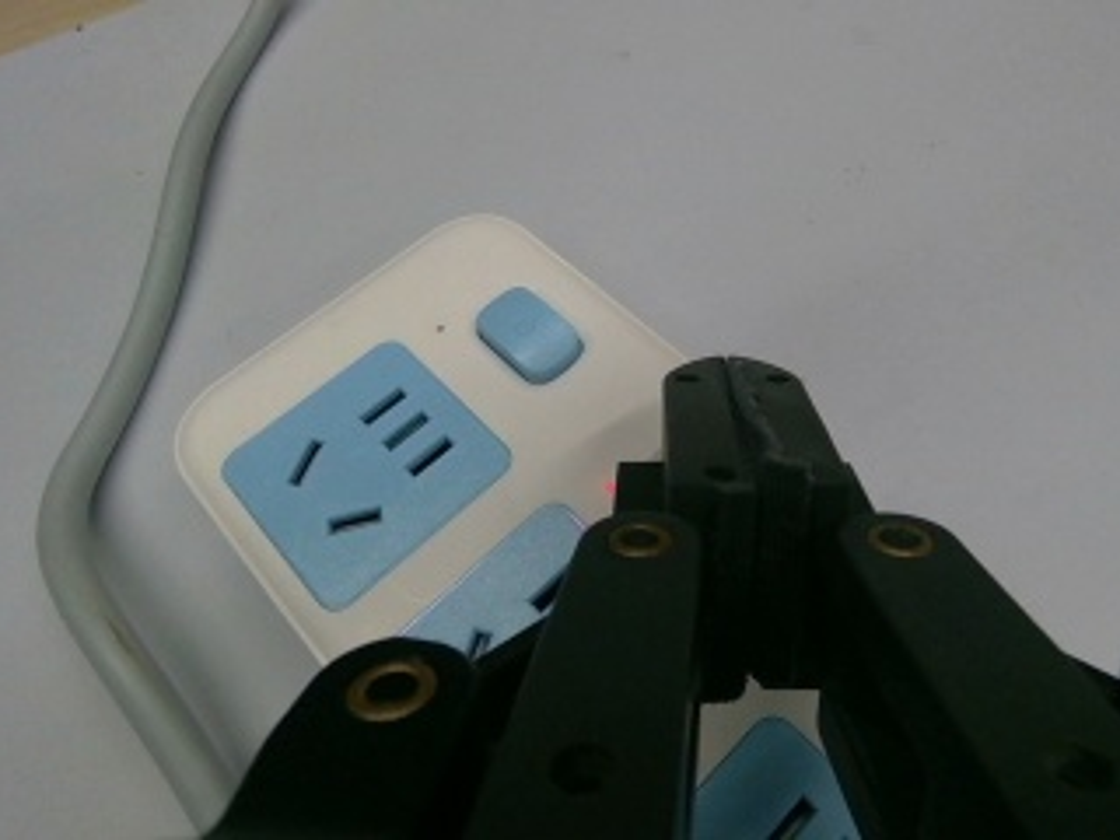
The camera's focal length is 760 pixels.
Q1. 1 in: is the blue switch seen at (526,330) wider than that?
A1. no

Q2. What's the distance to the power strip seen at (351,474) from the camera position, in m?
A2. 0.12 m or so.

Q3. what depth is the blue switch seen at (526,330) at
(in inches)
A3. The depth is 5 in.

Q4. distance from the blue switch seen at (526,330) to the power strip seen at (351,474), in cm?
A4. It comes to 4 cm.

